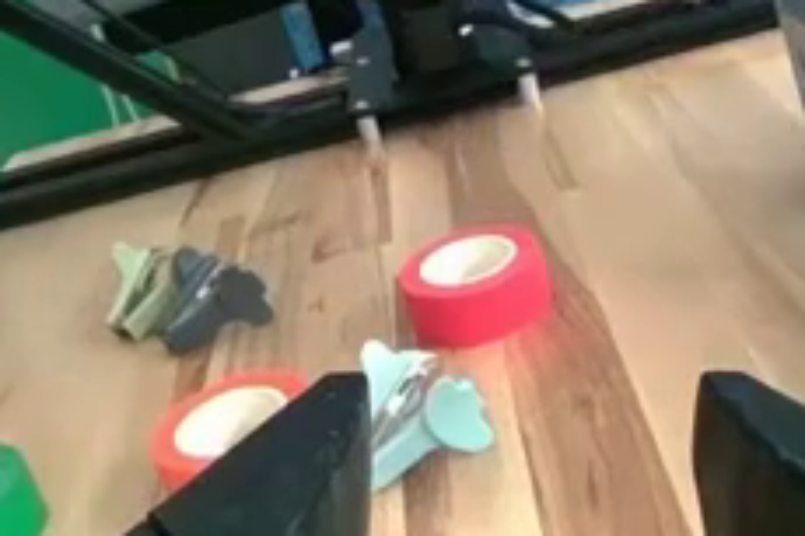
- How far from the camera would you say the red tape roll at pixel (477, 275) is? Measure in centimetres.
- It's about 49.0 centimetres away.
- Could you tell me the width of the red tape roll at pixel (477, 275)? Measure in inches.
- 2.4 inches or so.
